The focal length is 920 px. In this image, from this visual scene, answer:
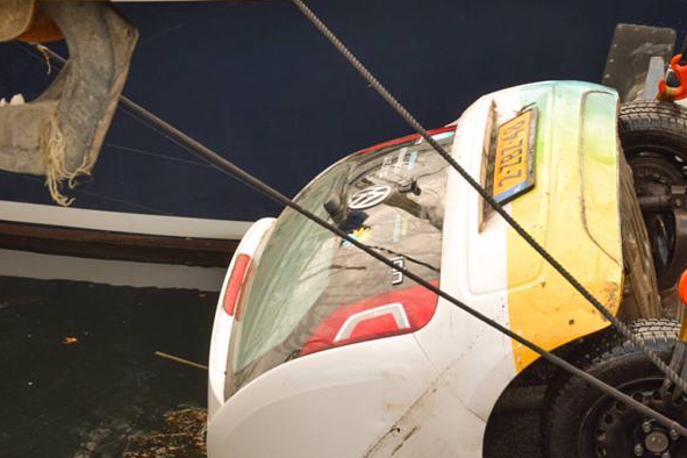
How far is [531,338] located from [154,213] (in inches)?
196

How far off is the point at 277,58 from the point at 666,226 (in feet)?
10.6

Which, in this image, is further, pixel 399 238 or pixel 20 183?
pixel 20 183

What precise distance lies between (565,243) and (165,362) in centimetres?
318

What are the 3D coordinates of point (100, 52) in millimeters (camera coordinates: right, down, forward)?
(-499, -363, 1951)

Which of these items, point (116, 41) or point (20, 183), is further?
point (20, 183)

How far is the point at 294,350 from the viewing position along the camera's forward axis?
277 centimetres

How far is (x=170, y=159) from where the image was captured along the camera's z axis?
6.84 meters

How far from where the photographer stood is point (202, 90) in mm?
6479

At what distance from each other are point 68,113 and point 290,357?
42.9 inches

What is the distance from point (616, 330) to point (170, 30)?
4.56 metres

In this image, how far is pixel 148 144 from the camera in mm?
6816

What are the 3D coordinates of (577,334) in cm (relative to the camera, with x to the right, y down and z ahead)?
(63, 29, 244)

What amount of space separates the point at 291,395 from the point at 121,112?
14.7ft

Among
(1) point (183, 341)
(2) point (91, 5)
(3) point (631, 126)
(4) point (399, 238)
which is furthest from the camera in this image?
(1) point (183, 341)

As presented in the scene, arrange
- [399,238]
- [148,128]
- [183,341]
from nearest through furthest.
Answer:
[399,238]
[183,341]
[148,128]

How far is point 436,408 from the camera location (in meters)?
2.51

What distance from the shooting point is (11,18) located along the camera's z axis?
6.34ft

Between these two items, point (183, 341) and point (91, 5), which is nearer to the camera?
point (91, 5)

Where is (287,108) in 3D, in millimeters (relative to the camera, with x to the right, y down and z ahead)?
(-382, -835, 6447)

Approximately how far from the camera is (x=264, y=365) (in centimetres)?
287

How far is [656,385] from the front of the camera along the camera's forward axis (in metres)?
2.50

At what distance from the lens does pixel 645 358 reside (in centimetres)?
246
